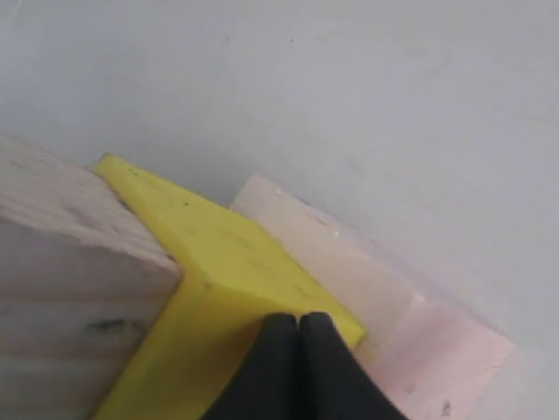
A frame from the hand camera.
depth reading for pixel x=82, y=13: 56 centimeters.
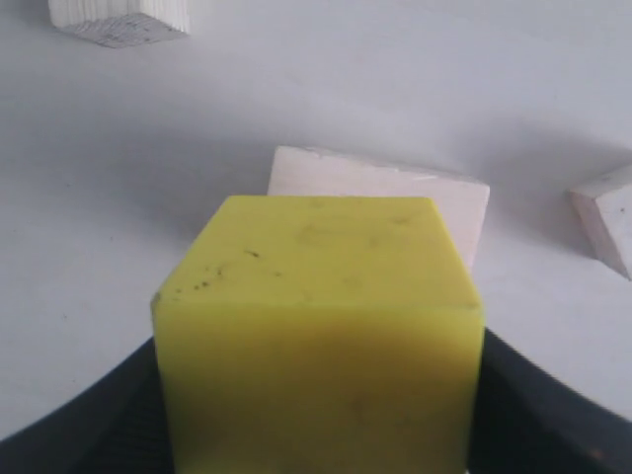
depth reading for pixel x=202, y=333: 8 centimeters.
